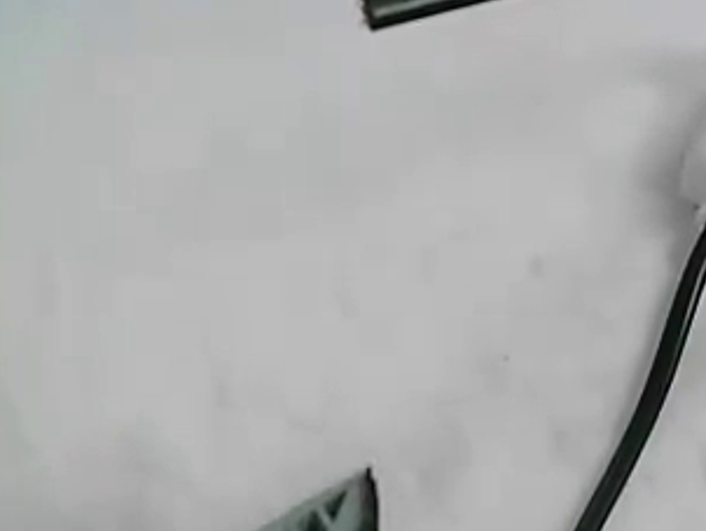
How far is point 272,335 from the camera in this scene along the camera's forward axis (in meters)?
0.253

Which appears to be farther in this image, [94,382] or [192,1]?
[192,1]

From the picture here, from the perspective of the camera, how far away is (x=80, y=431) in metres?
0.246

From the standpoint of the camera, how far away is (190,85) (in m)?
0.304

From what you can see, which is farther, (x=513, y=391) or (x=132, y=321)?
(x=132, y=321)

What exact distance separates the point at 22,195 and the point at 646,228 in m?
0.163

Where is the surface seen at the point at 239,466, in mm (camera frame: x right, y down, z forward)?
(-25, 45, 234)

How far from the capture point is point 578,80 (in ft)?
0.931

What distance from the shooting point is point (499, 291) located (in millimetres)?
250

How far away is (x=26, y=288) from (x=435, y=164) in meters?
0.108

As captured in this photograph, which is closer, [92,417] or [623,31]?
[92,417]

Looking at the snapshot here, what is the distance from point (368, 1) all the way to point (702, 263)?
13.2 centimetres

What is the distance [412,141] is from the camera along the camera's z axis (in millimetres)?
280

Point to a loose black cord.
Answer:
[599,506]

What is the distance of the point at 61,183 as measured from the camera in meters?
0.290

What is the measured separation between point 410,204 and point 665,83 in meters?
0.077

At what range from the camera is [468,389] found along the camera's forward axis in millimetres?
236

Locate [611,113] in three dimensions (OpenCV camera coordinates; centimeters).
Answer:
(6.8, -4.0, 27.6)
